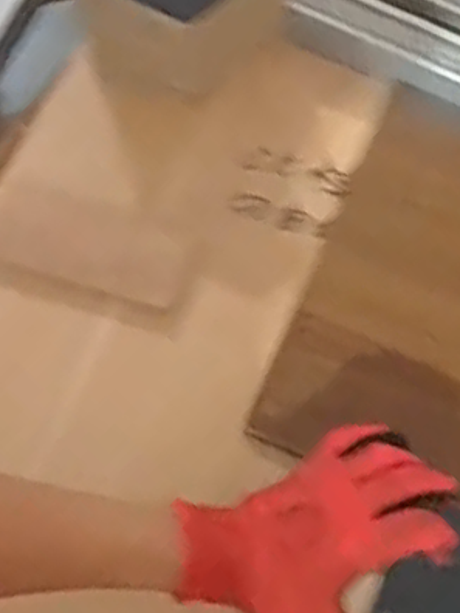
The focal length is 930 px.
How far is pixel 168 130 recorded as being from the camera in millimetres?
749

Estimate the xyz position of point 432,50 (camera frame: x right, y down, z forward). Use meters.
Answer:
(0.165, -0.208, 0.750)

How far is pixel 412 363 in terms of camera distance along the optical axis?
68.9 centimetres

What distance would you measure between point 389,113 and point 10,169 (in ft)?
1.01

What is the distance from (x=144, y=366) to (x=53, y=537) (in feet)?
0.59

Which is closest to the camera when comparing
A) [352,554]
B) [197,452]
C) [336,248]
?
[352,554]

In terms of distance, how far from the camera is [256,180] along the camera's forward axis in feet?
2.44

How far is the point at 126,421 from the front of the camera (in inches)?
26.24

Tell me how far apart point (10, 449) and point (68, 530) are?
0.441 ft

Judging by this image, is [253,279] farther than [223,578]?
Yes

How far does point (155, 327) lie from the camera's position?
2.283 ft

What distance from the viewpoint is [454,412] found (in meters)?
0.67

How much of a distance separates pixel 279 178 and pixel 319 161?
0.130ft

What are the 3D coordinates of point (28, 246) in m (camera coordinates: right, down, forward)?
(-0.151, -0.045, 0.702)

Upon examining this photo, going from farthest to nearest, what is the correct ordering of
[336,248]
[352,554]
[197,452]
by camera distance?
[336,248], [197,452], [352,554]

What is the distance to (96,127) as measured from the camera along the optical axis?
73.7cm

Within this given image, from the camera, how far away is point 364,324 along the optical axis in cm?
70.0

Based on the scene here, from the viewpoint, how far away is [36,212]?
0.71 m

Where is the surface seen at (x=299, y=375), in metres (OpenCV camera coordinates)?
(0.051, 0.051, 0.679)

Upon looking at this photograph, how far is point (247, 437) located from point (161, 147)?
24.5 cm

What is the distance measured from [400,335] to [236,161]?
19.3 cm

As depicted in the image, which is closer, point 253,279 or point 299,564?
point 299,564
